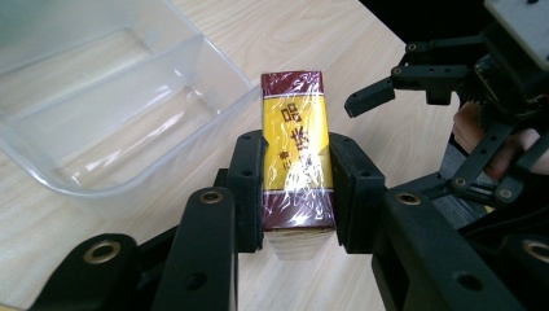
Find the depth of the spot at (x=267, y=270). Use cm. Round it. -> ~21 centimeters
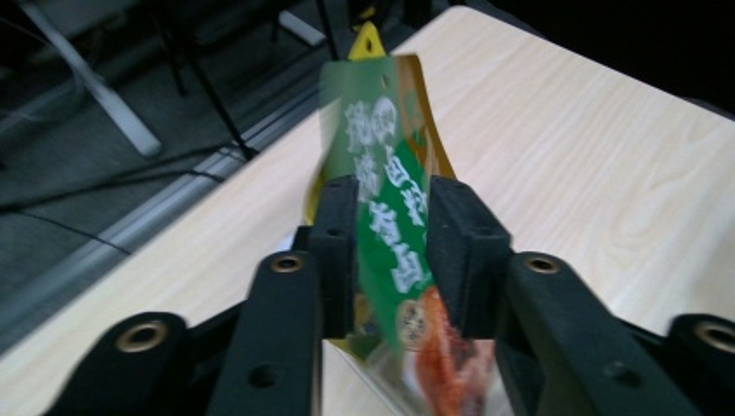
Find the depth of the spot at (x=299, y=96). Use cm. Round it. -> ~135 centimeters
